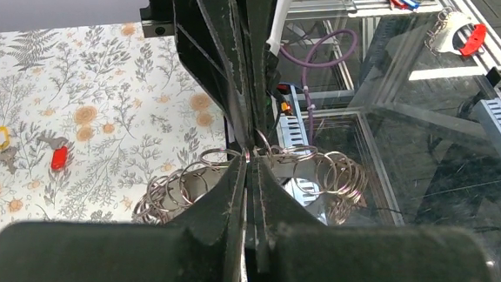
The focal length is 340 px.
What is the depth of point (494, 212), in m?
0.496
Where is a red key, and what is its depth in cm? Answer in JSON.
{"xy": [61, 153], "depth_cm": 54.1}
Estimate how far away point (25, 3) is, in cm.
72.1
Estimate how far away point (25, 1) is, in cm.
71.6
